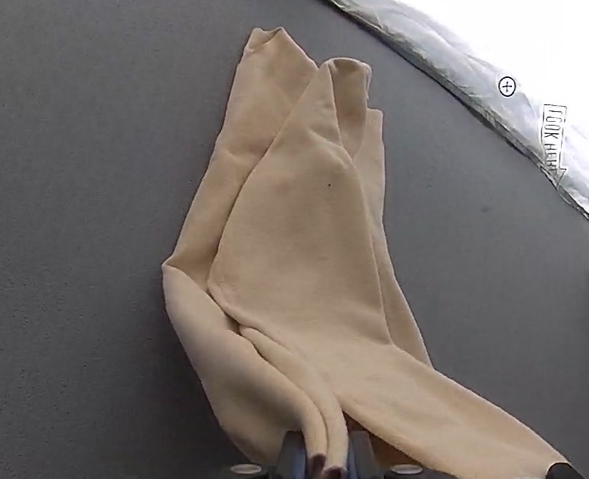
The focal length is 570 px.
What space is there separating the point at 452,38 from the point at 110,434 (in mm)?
643

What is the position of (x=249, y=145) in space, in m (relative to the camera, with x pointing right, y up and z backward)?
(-0.033, 0.068, -0.401)

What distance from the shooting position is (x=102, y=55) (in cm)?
38.7

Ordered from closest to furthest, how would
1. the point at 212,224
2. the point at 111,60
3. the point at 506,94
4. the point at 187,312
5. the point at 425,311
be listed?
the point at 187,312 → the point at 212,224 → the point at 111,60 → the point at 425,311 → the point at 506,94

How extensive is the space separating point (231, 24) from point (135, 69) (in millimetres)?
138

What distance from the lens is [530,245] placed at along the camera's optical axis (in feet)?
2.17

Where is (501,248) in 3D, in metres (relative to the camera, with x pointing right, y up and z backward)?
(0.233, -0.007, -0.607)

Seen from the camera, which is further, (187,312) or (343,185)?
(343,185)

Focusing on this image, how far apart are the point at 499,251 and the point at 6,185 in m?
0.50

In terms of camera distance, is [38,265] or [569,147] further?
[569,147]

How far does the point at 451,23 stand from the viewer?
26.52 inches

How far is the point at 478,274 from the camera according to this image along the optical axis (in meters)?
0.55

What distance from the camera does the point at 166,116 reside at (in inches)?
15.54

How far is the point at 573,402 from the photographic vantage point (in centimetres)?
56.0

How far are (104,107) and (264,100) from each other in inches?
5.04

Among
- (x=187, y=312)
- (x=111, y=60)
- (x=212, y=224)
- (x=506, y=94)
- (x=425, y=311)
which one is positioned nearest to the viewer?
(x=187, y=312)

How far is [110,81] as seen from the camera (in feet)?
1.24

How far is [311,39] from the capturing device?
57.3 centimetres

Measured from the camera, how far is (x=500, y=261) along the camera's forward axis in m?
0.59

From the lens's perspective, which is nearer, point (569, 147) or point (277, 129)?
point (277, 129)

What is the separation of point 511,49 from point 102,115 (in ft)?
1.85

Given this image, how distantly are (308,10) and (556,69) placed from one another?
14.20 inches

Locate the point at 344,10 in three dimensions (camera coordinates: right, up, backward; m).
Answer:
(0.056, 0.277, -0.641)
